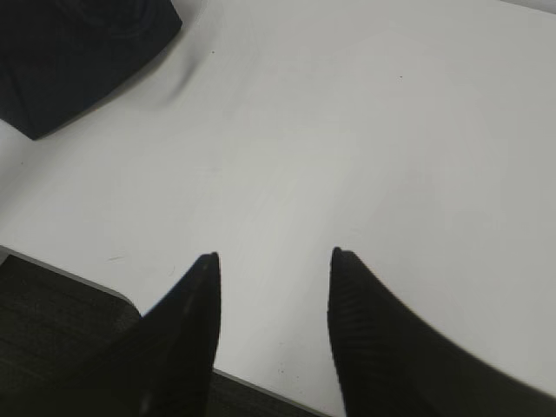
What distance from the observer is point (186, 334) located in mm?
79

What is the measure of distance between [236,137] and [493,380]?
0.398 meters

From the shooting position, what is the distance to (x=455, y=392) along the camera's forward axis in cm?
6.1

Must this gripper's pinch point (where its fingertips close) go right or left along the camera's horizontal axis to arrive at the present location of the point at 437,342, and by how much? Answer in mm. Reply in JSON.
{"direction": "right", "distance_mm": 29}

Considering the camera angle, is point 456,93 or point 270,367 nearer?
point 270,367

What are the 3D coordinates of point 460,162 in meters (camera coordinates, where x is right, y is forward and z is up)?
(0.187, 0.443, 0.031)

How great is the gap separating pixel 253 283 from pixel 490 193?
0.821ft

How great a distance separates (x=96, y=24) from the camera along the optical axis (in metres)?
0.420

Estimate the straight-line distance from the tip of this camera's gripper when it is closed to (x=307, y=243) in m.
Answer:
0.258

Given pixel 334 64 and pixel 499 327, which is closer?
pixel 499 327

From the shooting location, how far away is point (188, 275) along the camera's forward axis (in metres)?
0.102

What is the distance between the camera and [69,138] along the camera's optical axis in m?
0.432

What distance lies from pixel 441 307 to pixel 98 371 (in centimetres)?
33.2

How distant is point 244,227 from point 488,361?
22.1cm

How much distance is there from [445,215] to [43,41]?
0.401 metres

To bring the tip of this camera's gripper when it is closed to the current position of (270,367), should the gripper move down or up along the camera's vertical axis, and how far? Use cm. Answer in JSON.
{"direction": "down", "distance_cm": 10.5}

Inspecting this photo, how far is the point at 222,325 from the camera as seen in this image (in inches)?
13.12

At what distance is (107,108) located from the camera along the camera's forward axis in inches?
18.09

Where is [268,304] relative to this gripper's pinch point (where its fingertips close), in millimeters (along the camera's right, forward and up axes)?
(-8, 223, -65)

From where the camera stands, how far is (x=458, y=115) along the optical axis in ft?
1.587

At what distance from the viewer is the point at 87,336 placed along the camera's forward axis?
1.073 metres

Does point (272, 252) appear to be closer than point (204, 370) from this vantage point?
No

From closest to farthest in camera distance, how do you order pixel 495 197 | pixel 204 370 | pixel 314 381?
pixel 204 370 → pixel 314 381 → pixel 495 197

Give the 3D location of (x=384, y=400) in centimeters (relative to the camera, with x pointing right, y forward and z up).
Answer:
(1.8, 7.3, -3.5)

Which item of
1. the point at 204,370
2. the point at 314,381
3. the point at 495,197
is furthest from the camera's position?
the point at 495,197

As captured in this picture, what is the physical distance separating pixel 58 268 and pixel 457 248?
34.2 centimetres

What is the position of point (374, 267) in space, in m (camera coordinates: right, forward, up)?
(0.082, 0.368, -0.064)
